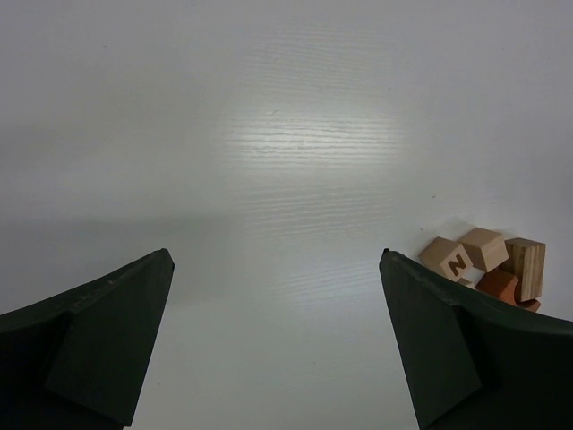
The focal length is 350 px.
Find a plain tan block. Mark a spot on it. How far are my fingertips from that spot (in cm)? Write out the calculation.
Where the fingertips would meet: pixel (273, 259), depth ≈ 14.9 cm
Plain tan block: pixel (525, 263), depth ≈ 35.6 cm
Ahead = object depth - fingertip depth = 35.6 - 14.9 = 20.7 cm
Right of the fingertips ≈ 24.8 cm
Down from the fingertips ≈ 3.1 cm
Distance = sqrt(ahead^2 + right^2 + down^2) = sqrt(20.7^2 + 24.8^2 + 3.1^2) = 32.5 cm
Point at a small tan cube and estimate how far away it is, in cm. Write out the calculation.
Position in the image: (484, 245)
Edge pixels: (474, 228), (498, 265)
Apparent span = sqrt((498 - 474)^2 + (265 - 228)^2) = 44 px
Real span ≈ 4.2 cm
Distance from the camera = focal length * real span / apparent span = 350 * 4.2 / 44 = 33.4 cm
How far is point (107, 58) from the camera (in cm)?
23.5
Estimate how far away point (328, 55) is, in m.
0.283
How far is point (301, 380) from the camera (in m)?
0.325
